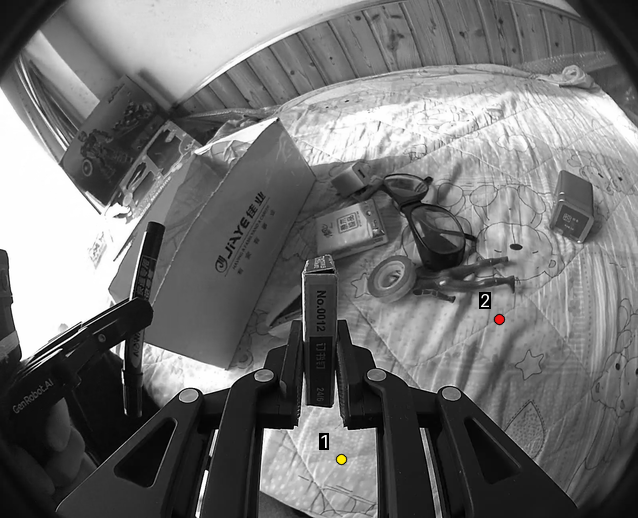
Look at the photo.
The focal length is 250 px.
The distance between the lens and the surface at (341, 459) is 16.2 cm.
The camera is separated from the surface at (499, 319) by 16.4 cm.
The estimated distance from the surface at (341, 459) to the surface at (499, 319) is 18.2 cm.
